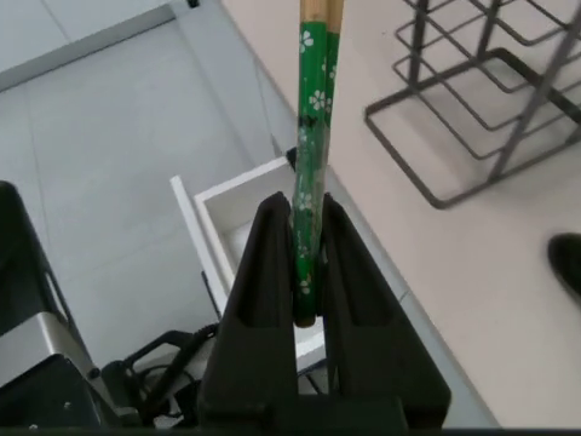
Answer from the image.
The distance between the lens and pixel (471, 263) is 30 cm.
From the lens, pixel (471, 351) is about 28 cm away.
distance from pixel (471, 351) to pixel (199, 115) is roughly 137 cm
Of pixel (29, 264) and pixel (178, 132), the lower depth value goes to pixel (29, 264).
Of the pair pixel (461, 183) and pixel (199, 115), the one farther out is pixel (199, 115).
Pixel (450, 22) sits 42 cm from the camera.
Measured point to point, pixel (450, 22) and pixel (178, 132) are 120 cm apart.
